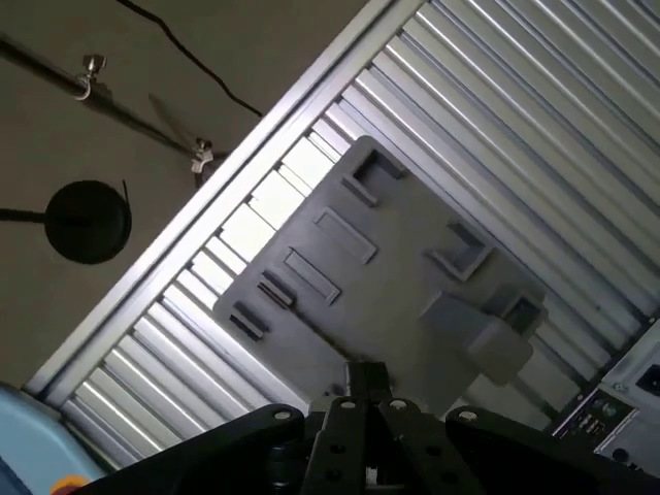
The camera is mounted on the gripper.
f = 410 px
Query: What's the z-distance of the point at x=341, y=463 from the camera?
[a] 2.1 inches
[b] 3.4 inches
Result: b
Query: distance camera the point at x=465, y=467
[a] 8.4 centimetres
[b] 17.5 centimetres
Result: a
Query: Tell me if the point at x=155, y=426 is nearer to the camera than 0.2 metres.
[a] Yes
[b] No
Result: b
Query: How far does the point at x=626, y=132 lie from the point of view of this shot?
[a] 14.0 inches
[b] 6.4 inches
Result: a
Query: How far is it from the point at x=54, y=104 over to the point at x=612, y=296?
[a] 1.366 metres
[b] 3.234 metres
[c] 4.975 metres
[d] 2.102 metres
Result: a
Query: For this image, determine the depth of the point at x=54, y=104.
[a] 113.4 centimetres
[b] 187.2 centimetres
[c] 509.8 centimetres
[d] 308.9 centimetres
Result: a
